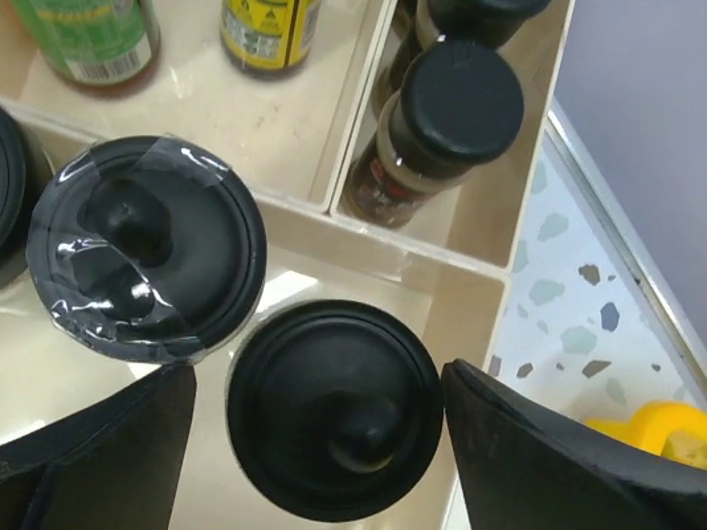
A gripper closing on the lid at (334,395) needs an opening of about 5.8cm.
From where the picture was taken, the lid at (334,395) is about 13.2cm away.
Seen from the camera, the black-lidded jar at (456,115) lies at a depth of 16.1cm.
